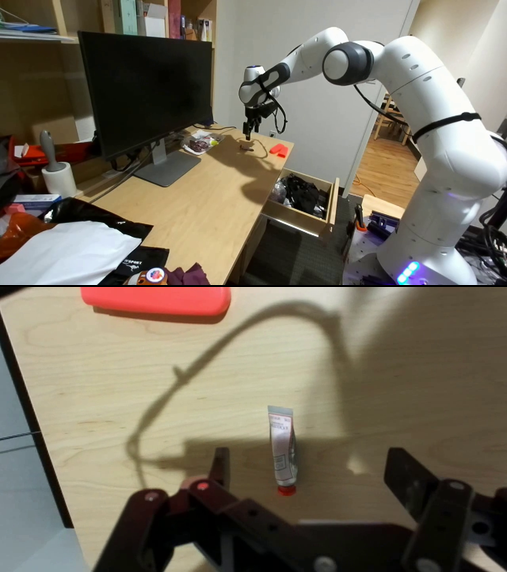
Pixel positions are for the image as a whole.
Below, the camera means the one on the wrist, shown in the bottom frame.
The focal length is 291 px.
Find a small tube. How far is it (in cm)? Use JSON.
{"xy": [282, 449], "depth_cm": 24.5}
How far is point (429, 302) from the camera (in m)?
0.22
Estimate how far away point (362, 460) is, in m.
0.26
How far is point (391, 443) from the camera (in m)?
0.25
